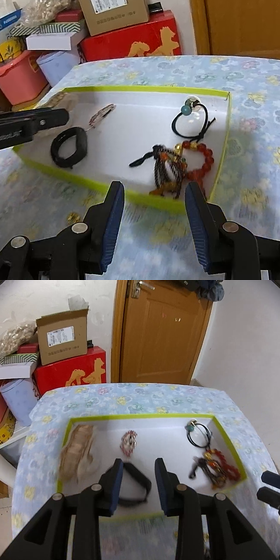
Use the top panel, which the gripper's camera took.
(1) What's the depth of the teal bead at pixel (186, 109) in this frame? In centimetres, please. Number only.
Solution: 26.1
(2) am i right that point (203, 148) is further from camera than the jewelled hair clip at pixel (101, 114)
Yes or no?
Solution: No.
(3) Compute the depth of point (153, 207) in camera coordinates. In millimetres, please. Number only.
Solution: 191
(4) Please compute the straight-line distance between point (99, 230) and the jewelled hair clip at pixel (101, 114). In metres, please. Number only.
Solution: 0.243
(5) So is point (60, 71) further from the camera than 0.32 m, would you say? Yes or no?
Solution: Yes.
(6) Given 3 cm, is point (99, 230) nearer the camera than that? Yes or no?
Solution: No.
